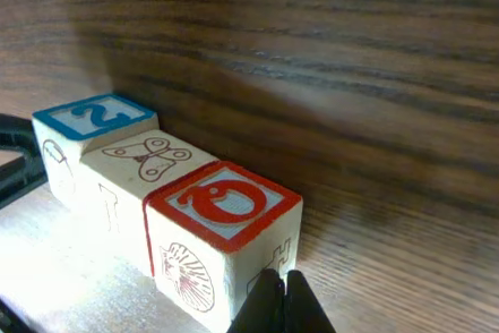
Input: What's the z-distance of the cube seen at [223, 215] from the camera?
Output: 9.0 centimeters
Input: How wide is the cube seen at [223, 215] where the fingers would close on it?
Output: 4.3 centimeters
